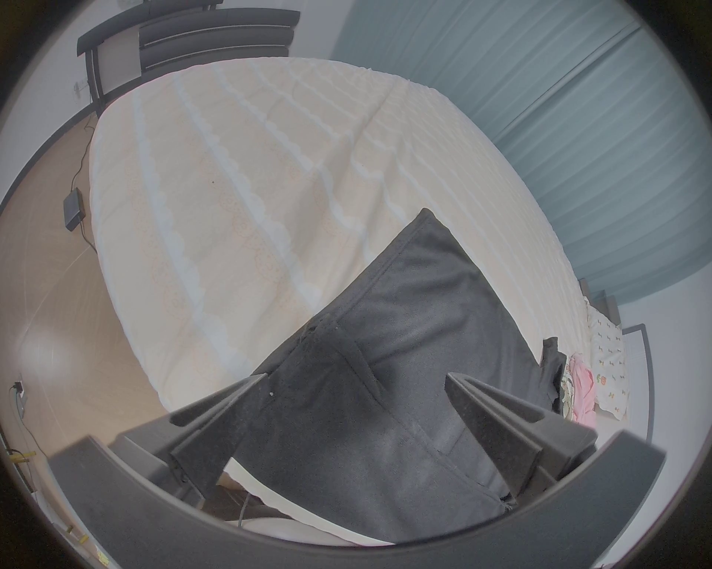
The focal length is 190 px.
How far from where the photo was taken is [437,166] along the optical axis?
0.316m

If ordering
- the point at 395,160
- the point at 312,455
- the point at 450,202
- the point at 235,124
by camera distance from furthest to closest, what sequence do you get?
the point at 450,202
the point at 395,160
the point at 235,124
the point at 312,455

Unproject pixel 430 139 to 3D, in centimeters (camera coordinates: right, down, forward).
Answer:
(17.4, -33.6, 36.1)

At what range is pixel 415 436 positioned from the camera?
0.138 metres

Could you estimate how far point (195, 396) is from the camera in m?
0.098

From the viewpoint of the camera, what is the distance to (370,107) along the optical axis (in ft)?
1.001

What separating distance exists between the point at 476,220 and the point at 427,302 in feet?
0.763

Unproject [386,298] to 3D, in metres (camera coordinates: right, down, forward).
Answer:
(0.028, 0.012, 0.174)

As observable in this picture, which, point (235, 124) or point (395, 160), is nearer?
point (235, 124)

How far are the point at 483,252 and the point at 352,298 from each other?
255 millimetres

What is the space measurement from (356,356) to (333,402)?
37 millimetres

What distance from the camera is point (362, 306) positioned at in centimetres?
16.2

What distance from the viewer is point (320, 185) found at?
0.170 m

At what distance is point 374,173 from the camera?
22.7cm

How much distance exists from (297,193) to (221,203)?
0.069 metres

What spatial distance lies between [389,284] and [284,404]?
132 millimetres

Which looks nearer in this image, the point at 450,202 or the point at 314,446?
the point at 314,446

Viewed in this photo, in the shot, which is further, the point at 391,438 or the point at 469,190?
the point at 469,190

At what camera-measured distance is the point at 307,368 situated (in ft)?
0.407

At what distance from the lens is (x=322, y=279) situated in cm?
16.0

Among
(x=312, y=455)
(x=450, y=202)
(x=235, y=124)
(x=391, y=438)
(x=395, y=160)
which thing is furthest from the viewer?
(x=450, y=202)

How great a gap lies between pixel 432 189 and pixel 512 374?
31.5 centimetres

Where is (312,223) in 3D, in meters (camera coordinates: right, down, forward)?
(-0.038, -0.055, 0.165)
